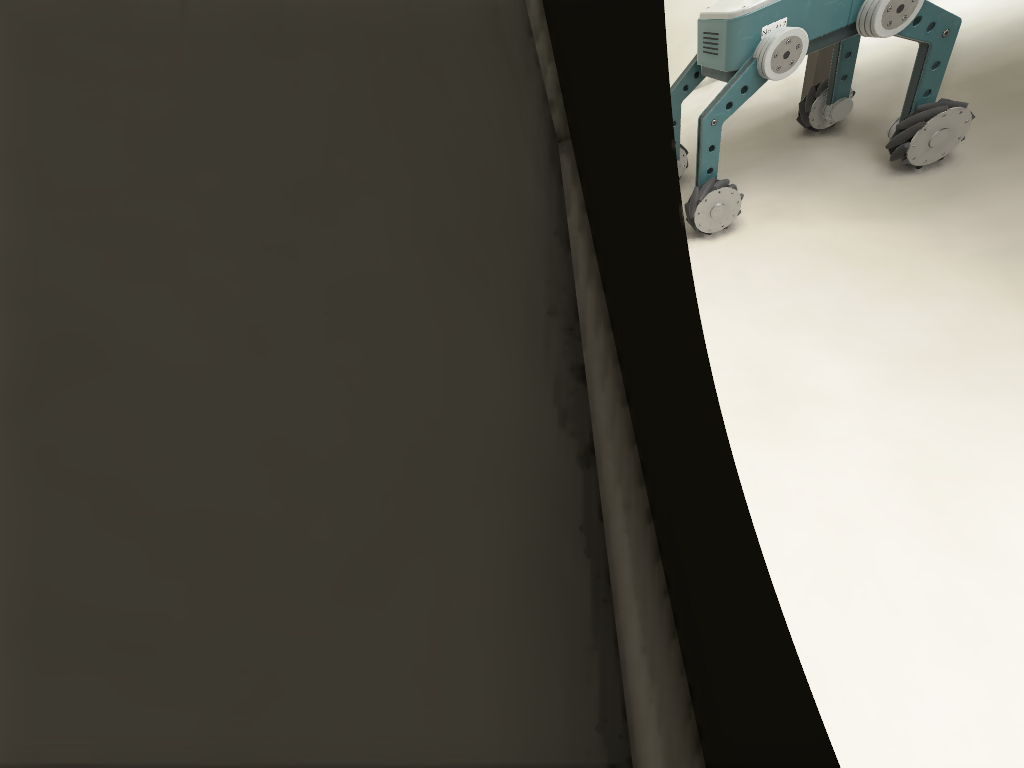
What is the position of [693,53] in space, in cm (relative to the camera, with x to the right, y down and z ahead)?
(95.9, -174.6, 193.0)

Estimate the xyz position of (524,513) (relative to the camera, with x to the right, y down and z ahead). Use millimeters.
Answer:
(8, 84, 237)

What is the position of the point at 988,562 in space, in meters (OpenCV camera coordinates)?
(0.574, 0.215, 0.440)

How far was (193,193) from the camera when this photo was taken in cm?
7.6

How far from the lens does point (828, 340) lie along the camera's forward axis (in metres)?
0.712

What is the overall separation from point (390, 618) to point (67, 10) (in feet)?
0.471

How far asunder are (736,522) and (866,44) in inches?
106.89

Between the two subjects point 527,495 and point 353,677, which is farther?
point 527,495

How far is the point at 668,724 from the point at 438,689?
1.626 ft

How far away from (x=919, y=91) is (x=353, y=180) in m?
1.453

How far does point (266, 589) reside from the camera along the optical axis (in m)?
0.074

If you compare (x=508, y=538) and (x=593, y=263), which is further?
(x=593, y=263)

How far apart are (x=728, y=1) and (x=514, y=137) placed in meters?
0.942

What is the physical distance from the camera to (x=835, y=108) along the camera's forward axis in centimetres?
115.8

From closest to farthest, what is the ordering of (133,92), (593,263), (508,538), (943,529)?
(133,92), (508,538), (943,529), (593,263)

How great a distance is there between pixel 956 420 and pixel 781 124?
54.77 inches

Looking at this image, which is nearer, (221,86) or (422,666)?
(221,86)

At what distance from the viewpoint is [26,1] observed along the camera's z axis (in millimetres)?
57

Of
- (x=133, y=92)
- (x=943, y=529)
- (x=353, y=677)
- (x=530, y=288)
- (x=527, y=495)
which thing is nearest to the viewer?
(x=133, y=92)

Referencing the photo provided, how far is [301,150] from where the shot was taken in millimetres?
109

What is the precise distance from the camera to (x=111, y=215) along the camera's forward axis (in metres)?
0.062

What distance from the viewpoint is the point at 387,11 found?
189 mm

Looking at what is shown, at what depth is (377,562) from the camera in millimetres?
105
